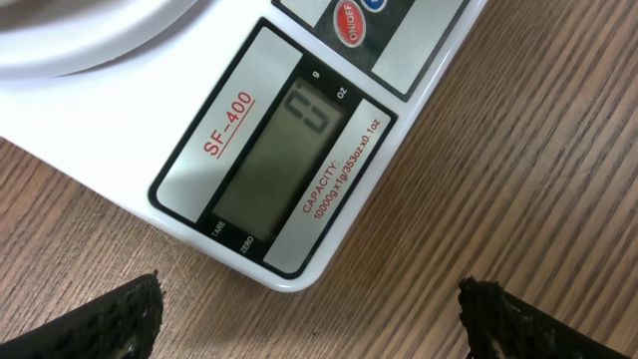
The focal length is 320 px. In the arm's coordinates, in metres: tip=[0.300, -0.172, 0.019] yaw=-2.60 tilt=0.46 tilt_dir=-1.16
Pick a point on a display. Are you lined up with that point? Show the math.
Display: at (266, 185)
Where the gripper would land: (314, 278)
Offset right in the picture ≈ -0.016 m
Offset up in the picture ≈ 0.032 m
Picture right, in the arm's axes = (cos(yaw), sin(yaw)) = (cos(-2.60), sin(-2.60)) = (-0.857, -0.516)
Picture up, in the arm's axes = (-sin(yaw), cos(yaw)) = (0.516, -0.857)
Move = offset right × picture right + offset up × picture up = -0.016 × (-0.857, -0.516) + 0.032 × (0.516, -0.857) = (0.030, -0.019) m
Goal = tip + move = (0.300, -0.172) + (0.030, -0.019) = (0.330, -0.191) m
Length of the move = √(0.030² + (-0.019)²) = 0.036 m
Lined up (within 0.02 m)? 0.036 ≥ 0.02, so no
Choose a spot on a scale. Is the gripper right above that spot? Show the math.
Scale: at (233, 131)
Where the gripper would land: (314, 278)
Offset right in the picture ≈ -0.026 m
Offset up in the picture ≈ 0.050 m
Picture right, in the arm's axes = (cos(yaw), sin(yaw)) = (cos(-2.60), sin(-2.60)) = (-0.857, -0.516)
Picture up, in the arm's axes = (-sin(yaw), cos(yaw)) = (0.516, -0.857)
Move = offset right × picture right + offset up × picture up = -0.026 × (-0.857, -0.516) + 0.050 × (0.516, -0.857) = (0.048, -0.029) m
Goal = tip + move = (0.300, -0.172) + (0.048, -0.029) = (0.348, -0.201) m
Length of the move = √(0.048² + (-0.029)²) = 0.056 m
Lined up (within 0.02 m)? 0.056 ≥ 0.02, so no
